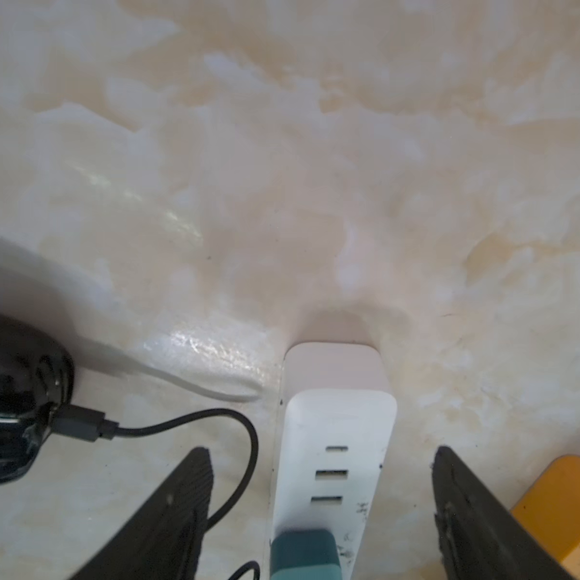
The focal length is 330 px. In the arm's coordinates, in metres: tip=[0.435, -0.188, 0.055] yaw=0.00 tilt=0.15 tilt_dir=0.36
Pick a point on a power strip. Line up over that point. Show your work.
Power strip: pixel (340, 427)
Where the gripper would land: (317, 428)
Gap right in the picture: about 0.008 m
Gap up in the picture: about -0.001 m
Picture right, in the arm's axes = (cos(yaw), sin(yaw)) = (cos(0.00), sin(0.00)) = (1.000, 0.000)
Picture up, in the arm's axes = (-sin(yaw), cos(yaw)) = (0.000, 1.000)
Move = gap right * picture right + gap up * picture up = 0.008 * (1.000, 0.000) + (-0.001) * (0.000, 1.000) = (0.008, -0.001) m
Target = tip + move = (0.435, -0.188) + (0.008, -0.001) = (0.443, -0.189) m
Length of the move = sqrt(0.008^2 + (-0.001)^2) = 0.008 m
Lined up before the move (within 0.02 m)? 0.008 < 0.02, so yes
